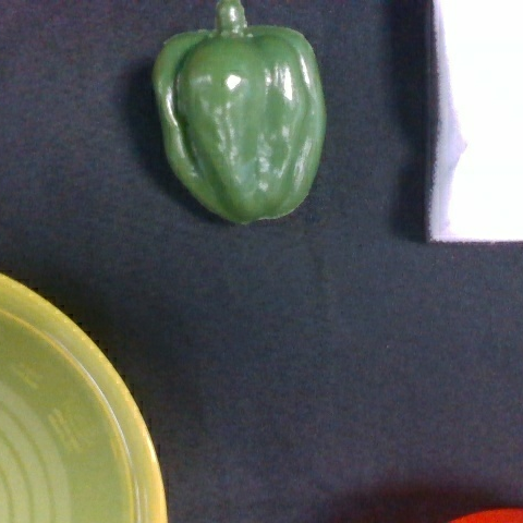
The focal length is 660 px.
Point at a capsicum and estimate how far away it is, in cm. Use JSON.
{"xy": [242, 119], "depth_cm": 18.9}
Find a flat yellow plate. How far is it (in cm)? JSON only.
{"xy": [14, 403], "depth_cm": 22.7}
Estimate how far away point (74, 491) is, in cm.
22.6
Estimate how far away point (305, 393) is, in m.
0.23
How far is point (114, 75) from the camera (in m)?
0.23
